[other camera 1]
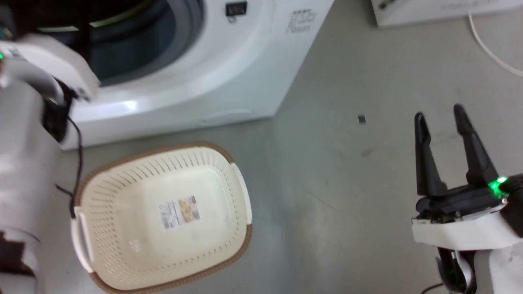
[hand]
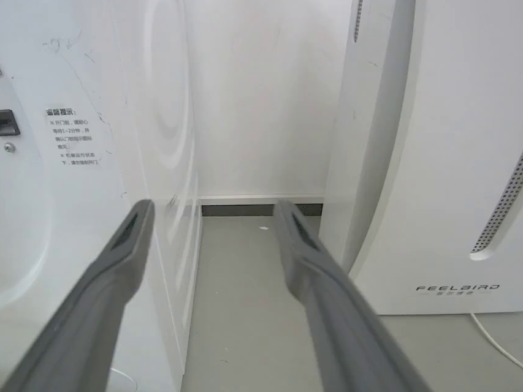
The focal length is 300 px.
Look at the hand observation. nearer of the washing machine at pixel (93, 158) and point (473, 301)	The washing machine at pixel (93, 158)
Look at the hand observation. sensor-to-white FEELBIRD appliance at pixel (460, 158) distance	43.0 centimetres
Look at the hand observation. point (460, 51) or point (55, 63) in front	Point (55, 63)
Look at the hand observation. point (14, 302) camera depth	30.8 centimetres
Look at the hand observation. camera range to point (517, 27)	34.7 centimetres
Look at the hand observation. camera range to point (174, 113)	48.5 centimetres
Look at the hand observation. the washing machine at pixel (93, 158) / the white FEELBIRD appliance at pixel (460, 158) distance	43.8 centimetres
